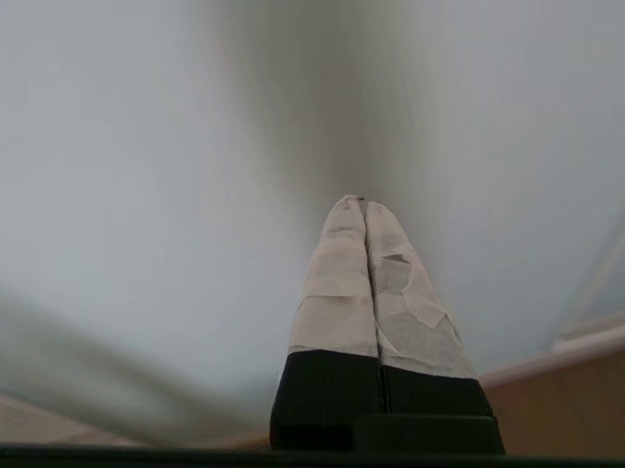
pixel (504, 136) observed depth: 37.2 cm.
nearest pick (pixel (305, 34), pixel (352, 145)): Pixel (305, 34).
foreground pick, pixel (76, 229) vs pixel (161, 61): Pixel (161, 61).
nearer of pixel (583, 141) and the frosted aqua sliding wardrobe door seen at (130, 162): The frosted aqua sliding wardrobe door seen at (130, 162).
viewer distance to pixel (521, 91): 33.9 cm.
